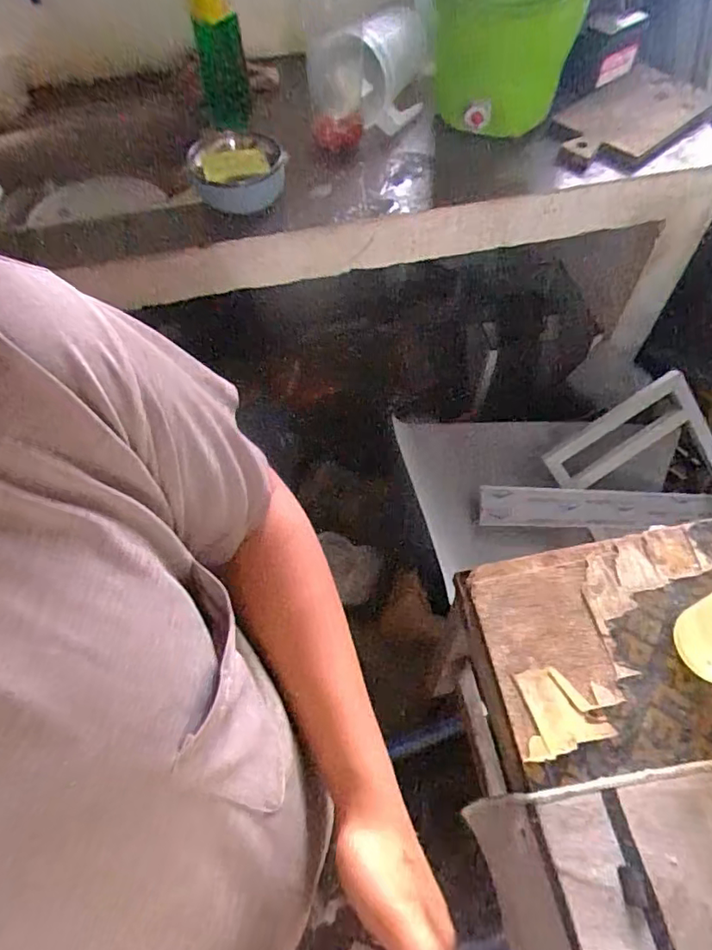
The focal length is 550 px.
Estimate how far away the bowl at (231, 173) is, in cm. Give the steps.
Edge pixels: (187, 169), (286, 170)
Real size ≈ 15.3 cm
Size in the image = √((286 - 187)² + (170 - 169)²) = 99 px
Depth = focal length · real size / size in the image = 550 · 15.3 / 99 = 85.0 cm
